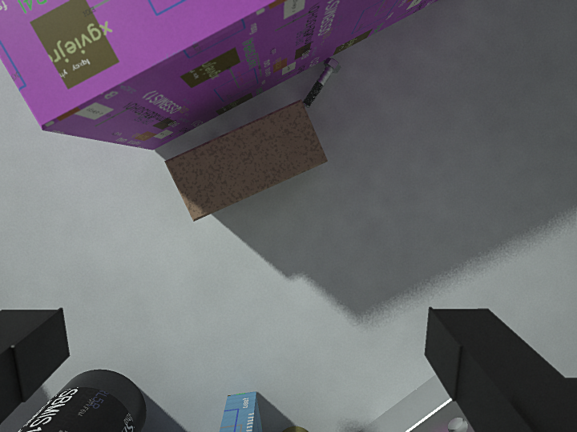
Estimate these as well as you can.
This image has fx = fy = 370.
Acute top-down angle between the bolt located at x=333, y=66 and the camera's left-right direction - 56°
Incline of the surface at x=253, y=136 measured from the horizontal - 0°
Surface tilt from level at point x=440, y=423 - 0°
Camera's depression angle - 83°
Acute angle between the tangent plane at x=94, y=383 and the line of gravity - 0°
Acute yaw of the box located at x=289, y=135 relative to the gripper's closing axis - 24°
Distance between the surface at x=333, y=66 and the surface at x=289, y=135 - 4.5 centimeters
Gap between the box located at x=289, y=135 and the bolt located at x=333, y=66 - 0.4 centimeters
